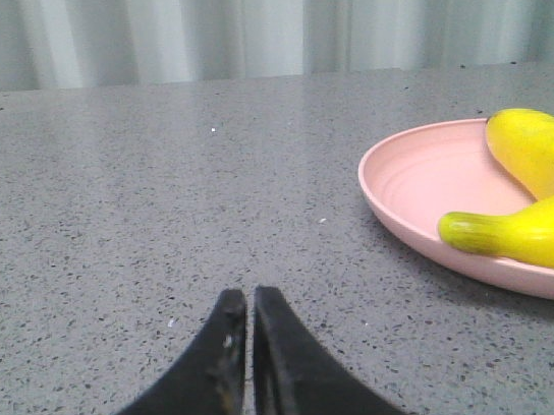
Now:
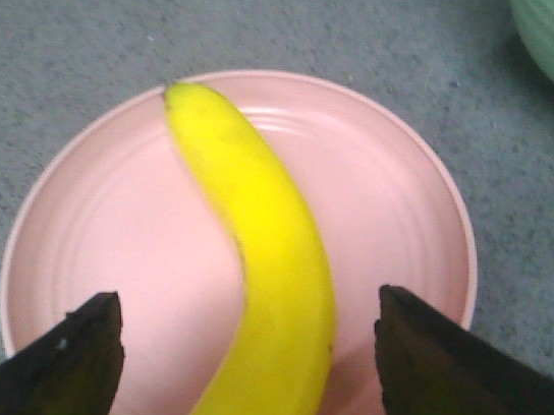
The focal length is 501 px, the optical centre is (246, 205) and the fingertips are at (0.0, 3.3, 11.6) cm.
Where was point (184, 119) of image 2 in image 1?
[511, 116]
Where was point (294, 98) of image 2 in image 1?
out of view
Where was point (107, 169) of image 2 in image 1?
[421, 157]
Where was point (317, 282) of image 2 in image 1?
out of view
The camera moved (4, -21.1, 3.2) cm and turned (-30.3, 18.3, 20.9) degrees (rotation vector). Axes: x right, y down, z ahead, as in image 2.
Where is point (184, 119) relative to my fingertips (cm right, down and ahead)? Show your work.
Same point in image 1: (511, 116)
Lens distortion: small
Without the rotation = (511, 116) rotated by (30.3, -18.3, -20.9) degrees = (270, -274)
Disparity in y = -274 - 119 = -393 px
Pixels from centre = -274 - 205 = -479 px
Depth = (focal length * move down - pixels from centre * move ahead) / disparity = (501 * (-21.1) - (-479) * 3.2) / (-393) = (-10571.1 - (-1532.8)) / (-393) = -9038.3 / (-393) = 23.0 cm
Right of the camera = (x - centre x) * depth / focal length = (184 - 246) * 23.0 / 501 = -2.8 cm
Down from the camera = (y - centre y) * depth / focal length = (119 - 205) * 23.0 / 501 = -3.9 cm
From the fingertips = (right, down, depth) - fingertips = (-2.8, -3.9, 23.0) - (0.0, 3.3, 11.6) = (-2.8, -7.2, 11.4) cm
Between the fingers? no
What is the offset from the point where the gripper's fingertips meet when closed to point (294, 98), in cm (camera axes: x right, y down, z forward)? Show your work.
Same point in image 1: out of view, so can't triangulate
Depth by eye: about 27.2 cm
Right of the camera = (x - centre x) * depth / focal length = (294 - 246) * 27.2 / 501 = 2.6 cm
Down from the camera = (y - centre y) * depth / focal length = (98 - 205) * 27.2 / 501 = -5.8 cm
From the fingertips = (right, down, depth) - fingertips = (2.6, -5.8, 27.2) - (0.0, 3.3, 11.6) = (2.6, -9.1, 15.6) cm
Between the fingers? no
